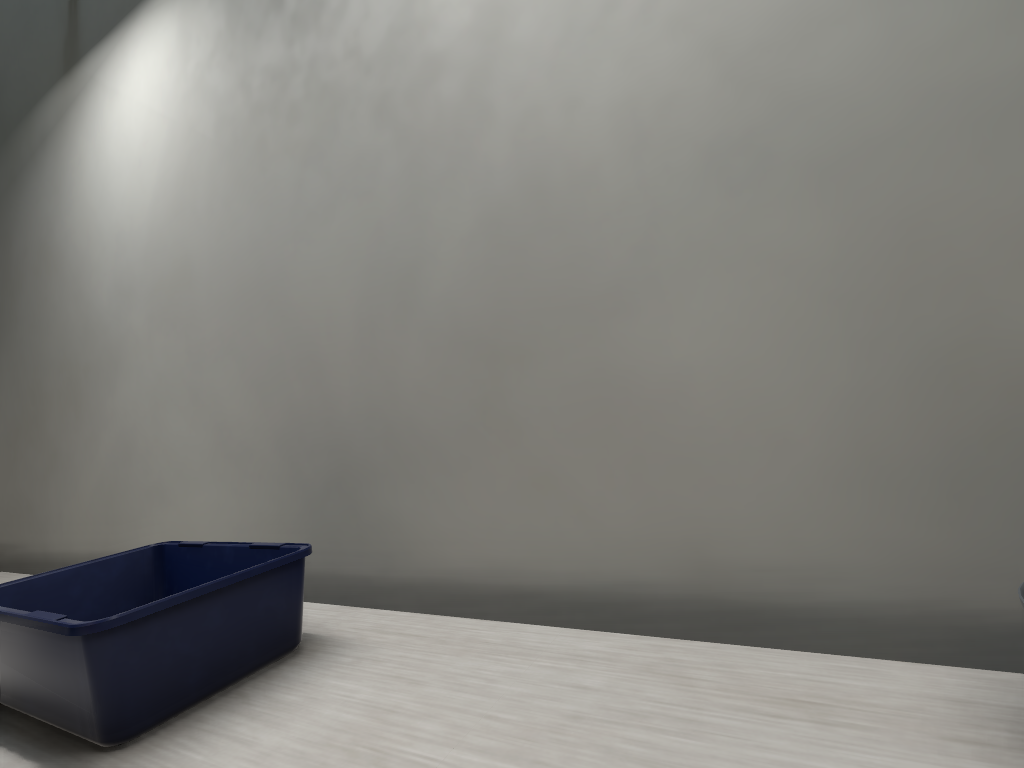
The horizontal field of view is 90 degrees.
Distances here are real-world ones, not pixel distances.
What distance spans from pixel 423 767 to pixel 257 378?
1.391 ft

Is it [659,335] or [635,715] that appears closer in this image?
[635,715]

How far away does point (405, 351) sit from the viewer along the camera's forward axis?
0.433m

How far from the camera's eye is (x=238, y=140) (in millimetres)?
538

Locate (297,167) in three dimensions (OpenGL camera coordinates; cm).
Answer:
(-20.6, 20.8, -49.5)

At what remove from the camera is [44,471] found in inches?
30.78

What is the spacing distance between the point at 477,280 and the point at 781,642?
310 millimetres

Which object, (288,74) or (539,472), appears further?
(288,74)

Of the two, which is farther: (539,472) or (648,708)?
(539,472)

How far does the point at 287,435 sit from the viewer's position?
1.667ft

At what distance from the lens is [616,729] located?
0.217 m

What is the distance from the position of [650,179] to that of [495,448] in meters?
0.216

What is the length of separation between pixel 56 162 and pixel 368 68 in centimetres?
61.3

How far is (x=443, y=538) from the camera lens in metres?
0.417

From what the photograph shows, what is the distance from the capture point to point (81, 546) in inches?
28.61

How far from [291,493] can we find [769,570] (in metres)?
0.421

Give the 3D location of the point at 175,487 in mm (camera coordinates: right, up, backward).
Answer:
(-397, -122, -607)

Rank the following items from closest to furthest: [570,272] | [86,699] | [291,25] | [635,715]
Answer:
[635,715], [86,699], [570,272], [291,25]

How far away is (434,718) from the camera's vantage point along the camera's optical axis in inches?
9.55

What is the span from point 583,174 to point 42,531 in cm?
95.8

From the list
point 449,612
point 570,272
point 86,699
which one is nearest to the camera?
point 86,699

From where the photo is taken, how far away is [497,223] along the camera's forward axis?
38.8 centimetres

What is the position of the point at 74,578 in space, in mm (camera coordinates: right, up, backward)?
(-328, -146, -386)
